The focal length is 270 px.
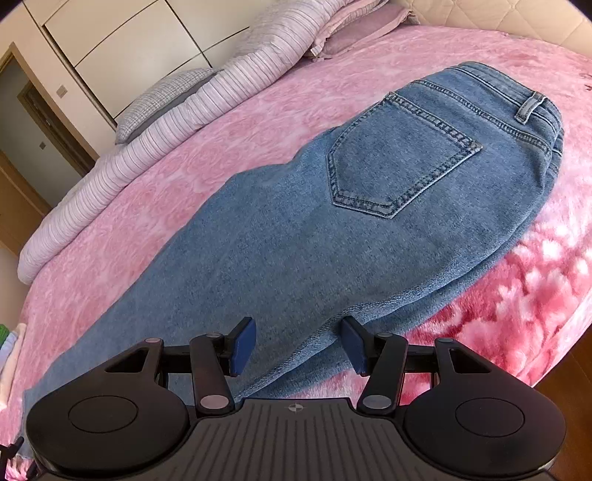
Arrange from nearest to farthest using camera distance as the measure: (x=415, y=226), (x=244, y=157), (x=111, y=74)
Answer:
(x=415, y=226), (x=244, y=157), (x=111, y=74)

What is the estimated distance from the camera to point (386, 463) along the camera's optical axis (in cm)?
3.8

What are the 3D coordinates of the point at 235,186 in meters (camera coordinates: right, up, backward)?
(-0.067, 0.082, -0.310)

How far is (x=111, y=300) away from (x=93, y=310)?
0.215ft

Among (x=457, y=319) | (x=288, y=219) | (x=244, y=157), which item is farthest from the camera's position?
(x=244, y=157)

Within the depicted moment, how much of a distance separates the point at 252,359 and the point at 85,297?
19.16 inches

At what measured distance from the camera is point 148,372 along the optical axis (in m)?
0.065

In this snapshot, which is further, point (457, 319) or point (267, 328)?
point (267, 328)

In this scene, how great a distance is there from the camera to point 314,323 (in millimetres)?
174

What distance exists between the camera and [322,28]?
624 millimetres

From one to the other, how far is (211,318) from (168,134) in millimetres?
702

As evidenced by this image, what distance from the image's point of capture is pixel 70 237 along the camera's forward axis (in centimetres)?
77.1

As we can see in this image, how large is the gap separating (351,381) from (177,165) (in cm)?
65.3

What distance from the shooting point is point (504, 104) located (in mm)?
168

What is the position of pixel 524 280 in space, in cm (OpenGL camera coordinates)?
(15.3, -1.5, -13.7)

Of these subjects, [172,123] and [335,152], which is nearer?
[335,152]

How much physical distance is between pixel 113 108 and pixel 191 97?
1535 millimetres

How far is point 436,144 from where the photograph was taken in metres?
0.195

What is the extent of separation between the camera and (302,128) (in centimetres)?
44.1

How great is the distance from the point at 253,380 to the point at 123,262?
16.06 inches

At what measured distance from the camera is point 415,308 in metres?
0.157

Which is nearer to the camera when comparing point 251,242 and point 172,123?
point 251,242

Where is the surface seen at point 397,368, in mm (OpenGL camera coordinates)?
(30, -32, -71)
